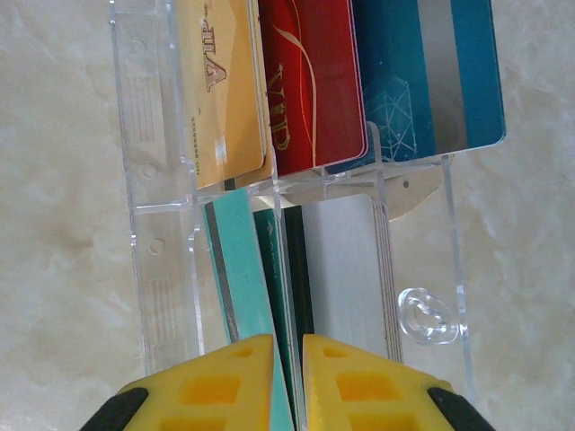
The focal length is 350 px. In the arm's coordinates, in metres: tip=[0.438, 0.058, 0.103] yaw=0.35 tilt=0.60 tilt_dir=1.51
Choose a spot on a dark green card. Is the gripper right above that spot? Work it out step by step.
Dark green card: at (275, 268)
Where the gripper would land: (276, 339)
Gap right in the image ≈ -0.001 m
Gap up in the image ≈ 0.022 m
Image right, in the arm's axes = (cos(yaw), sin(yaw)) = (cos(0.35), sin(0.35)) = (0.939, 0.343)
Image up, in the arm's axes = (-sin(yaw), cos(yaw)) = (-0.343, 0.939)
Move = gap right × image right + gap up × image up = -0.001 × (0.939, 0.343) + 0.022 × (-0.343, 0.939) = (-0.008, 0.020) m
Goal = tip + move = (0.438, 0.058) + (-0.008, 0.020) = (0.430, 0.078) m
Distance to move = √((-0.008)² + 0.020²) = 0.022 m
Lined up (within 0.02 m)? 0.022 ≥ 0.02, so no
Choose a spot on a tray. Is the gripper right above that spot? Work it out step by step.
Tray: at (149, 224)
Where the gripper would land: (276, 339)
Gap right in the image ≈ -0.045 m
Gap up in the image ≈ 0.041 m
Image right, in the arm's axes = (cos(yaw), sin(yaw)) = (cos(0.35), sin(0.35)) = (0.939, 0.343)
Image up, in the arm's axes = (-sin(yaw), cos(yaw)) = (-0.343, 0.939)
Move = gap right × image right + gap up × image up = -0.045 × (0.939, 0.343) + 0.041 × (-0.343, 0.939) = (-0.056, 0.023) m
Goal = tip + move = (0.438, 0.058) + (-0.056, 0.023) = (0.382, 0.081) m
Distance to move = √((-0.056)² + 0.023²) = 0.061 m
Lined up (within 0.02 m)? 0.061 ≥ 0.02, so no
